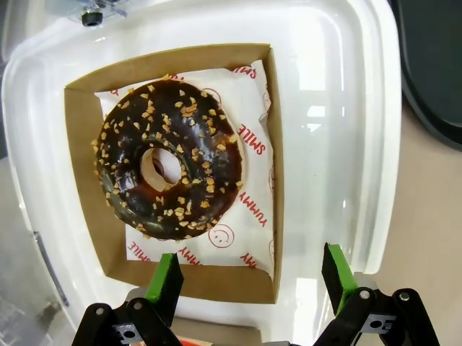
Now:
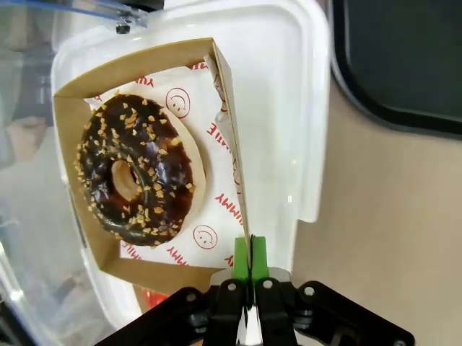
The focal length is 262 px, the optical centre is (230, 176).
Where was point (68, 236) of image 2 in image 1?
[45, 292]
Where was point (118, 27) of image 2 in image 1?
[84, 16]
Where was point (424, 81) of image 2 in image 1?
out of view
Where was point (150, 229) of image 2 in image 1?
moved
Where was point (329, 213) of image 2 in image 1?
hidden
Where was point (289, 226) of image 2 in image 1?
hidden
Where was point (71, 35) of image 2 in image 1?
[25, 39]
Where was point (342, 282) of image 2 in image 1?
hidden
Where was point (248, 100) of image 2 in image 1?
[285, 118]
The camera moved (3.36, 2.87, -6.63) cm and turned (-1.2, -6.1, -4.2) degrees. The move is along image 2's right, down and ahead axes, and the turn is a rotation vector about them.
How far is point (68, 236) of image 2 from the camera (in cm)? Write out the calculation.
Match in image 1: (45, 292)
Lens distortion: too large to triangulate
Depth by eye ≈ 31.7 cm
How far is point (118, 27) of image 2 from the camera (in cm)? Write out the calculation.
Match in image 1: (84, 16)
Lens distortion: too large to triangulate
Depth by eye ≈ 17.3 cm
